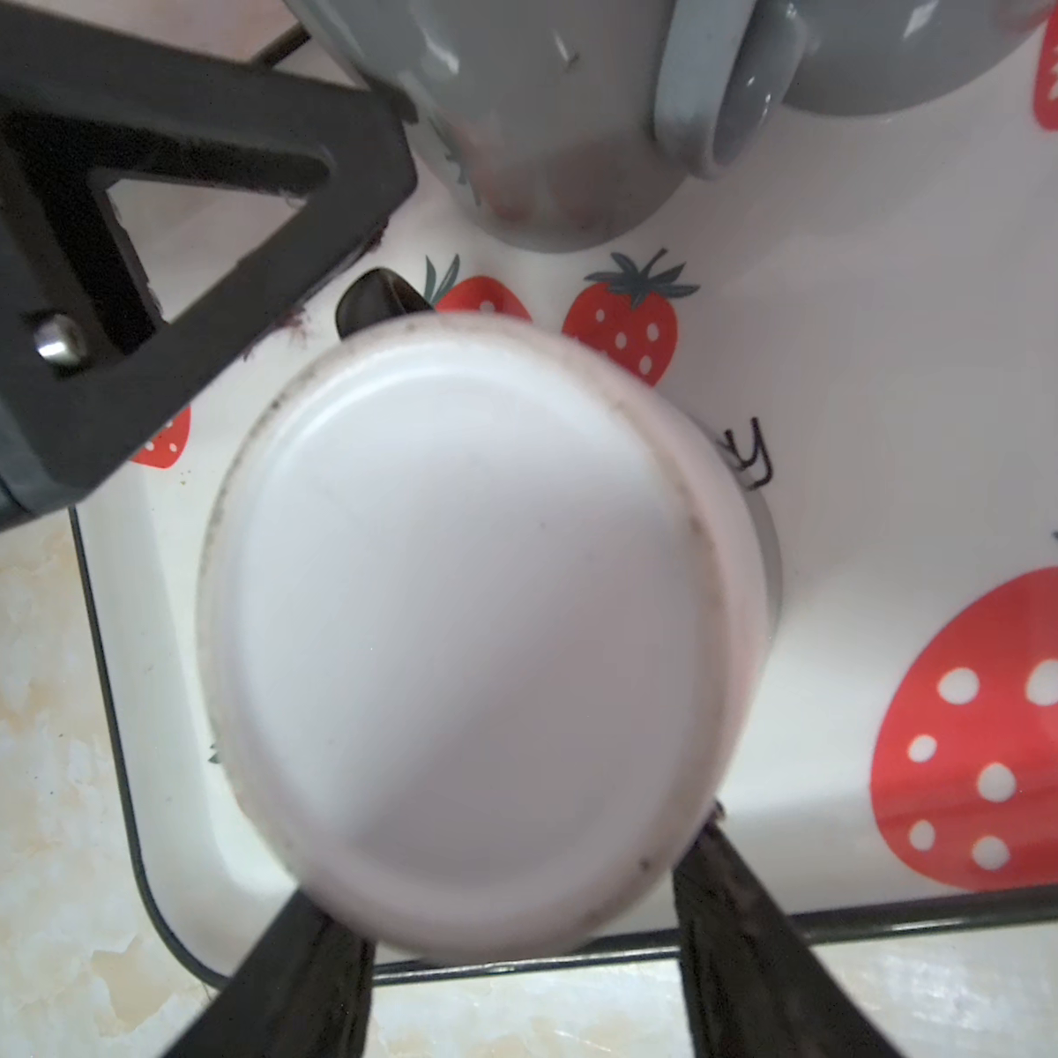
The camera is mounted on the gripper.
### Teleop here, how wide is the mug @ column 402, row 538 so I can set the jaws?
About 2.7 inches

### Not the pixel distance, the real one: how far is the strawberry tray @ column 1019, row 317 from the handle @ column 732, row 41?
About 3.4 inches

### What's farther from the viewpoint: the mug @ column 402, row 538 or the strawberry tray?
The strawberry tray

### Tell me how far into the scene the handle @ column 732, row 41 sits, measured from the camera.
About 4.1 inches

